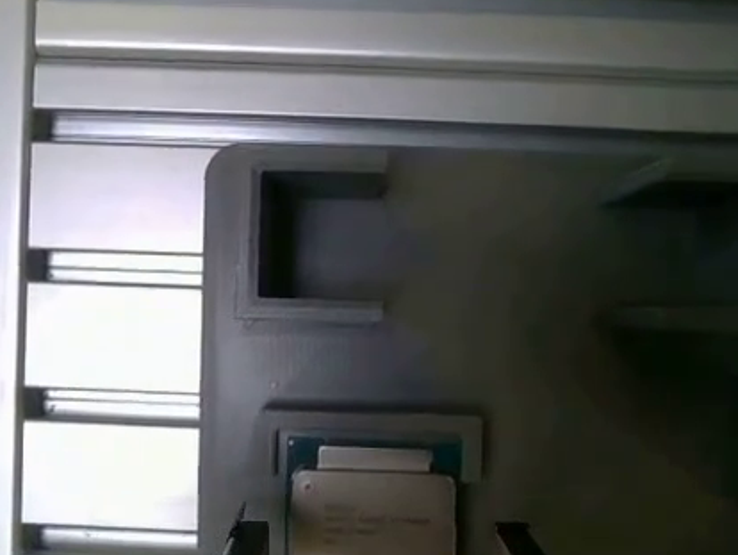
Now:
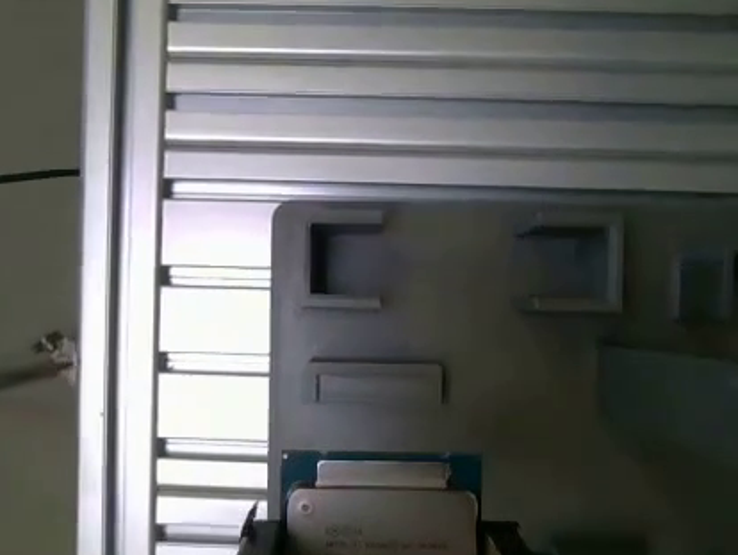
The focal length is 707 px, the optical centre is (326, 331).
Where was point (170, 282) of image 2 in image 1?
[48, 276]
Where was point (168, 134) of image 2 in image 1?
[42, 39]
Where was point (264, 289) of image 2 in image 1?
[195, 289]
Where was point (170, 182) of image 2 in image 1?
[46, 116]
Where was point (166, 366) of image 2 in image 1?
[39, 412]
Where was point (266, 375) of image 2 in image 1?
[194, 426]
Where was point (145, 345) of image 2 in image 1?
[3, 376]
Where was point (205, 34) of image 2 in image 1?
out of view
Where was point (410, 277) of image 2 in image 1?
[430, 271]
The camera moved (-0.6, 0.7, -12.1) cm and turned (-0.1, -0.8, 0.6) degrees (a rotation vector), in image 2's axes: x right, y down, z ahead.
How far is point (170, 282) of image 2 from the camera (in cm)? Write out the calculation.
Same point in image 1: (48, 276)
Lens distortion: small
Corrected for the turn = (48, 276) rotated by (0.1, 0.8, -0.6) degrees = (59, 278)
Parallax in x = 59 - 170 = -111 px
Pixels from centre = 59 - 326 = -267 px
Depth = (focal length * move right - pixels from centre * move ahead) / parallax = (707 * (-0.6) - (-267) * (-12.1)) / (-111) = (-424.2 - 3230.7) / (-111) = -3654.9 / (-111) = 32.9 cm
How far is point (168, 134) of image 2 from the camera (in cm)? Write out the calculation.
Same point in image 1: (42, 39)
Lens distortion: small
Corrected for the turn = (42, 39) rotated by (0.1, 0.8, -0.6) degrees = (50, 42)
Parallax in x = 50 - 168 = -118 px
Pixels from centre = 50 - 326 = -276 px
Depth = (focal length * move right - pixels from centre * move ahead) / parallax = (707 * (-0.6) - (-276) * (-12.1)) / (-118) = (-424.2 - 3339.6) / (-118) = -3763.8 / (-118) = 31.9 cm
